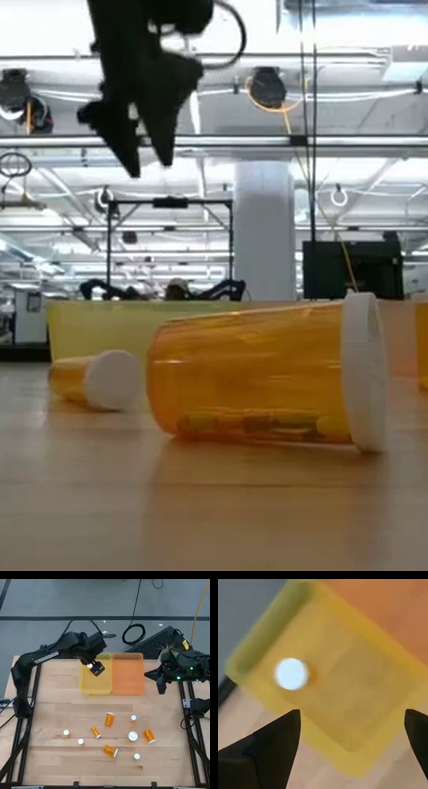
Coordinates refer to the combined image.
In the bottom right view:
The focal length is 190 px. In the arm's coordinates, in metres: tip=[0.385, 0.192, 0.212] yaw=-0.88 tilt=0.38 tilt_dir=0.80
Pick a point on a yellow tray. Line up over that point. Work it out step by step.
Yellow tray: at (341, 690)
Spot straight below the gripper: (348, 700)
Error right in the picture ≈ -0.013 m
Error up in the picture ≈ 0.017 m
Picture right, in the arm's axes = (cos(yaw), sin(yaw)) = (cos(-0.88), sin(-0.88)) = (0.637, -0.771)
Picture up, in the arm's axes = (-sin(yaw), cos(yaw)) = (0.771, 0.637)
Move = error right × picture right + error up × picture up = -0.013 × (0.637, -0.771) + 0.017 × (0.771, 0.637) = (0.005, 0.021) m
Target = tip + move = (0.385, 0.192) + (0.005, 0.021) = (0.390, 0.213) m
Length of the move = √(0.005² + 0.021²) = 0.022 m
Lined up before moving (within 0.02 m)? 0.022 ≥ 0.02, so no
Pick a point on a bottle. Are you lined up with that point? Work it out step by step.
Bottle: at (292, 674)
Spot straight below the gripper: (348, 700)
Error right in the picture ≈ -0.079 m
Error up in the picture ≈ 0.039 m
Picture right, in the arm's axes = (cos(yaw), sin(yaw)) = (cos(-0.88), sin(-0.88)) = (0.637, -0.771)
Picture up, in the arm's axes = (-sin(yaw), cos(yaw)) = (0.771, 0.637)
Move = error right × picture right + error up × picture up = -0.079 × (0.637, -0.771) + 0.039 × (0.771, 0.637) = (-0.020, 0.086) m
Target = tip + move = (0.385, 0.192) + (-0.020, 0.086) = (0.365, 0.278) m
Length of the move = √((-0.020)² + 0.086²) = 0.088 m
Lined up (within 0.02 m)? 0.088 ≥ 0.02, so no
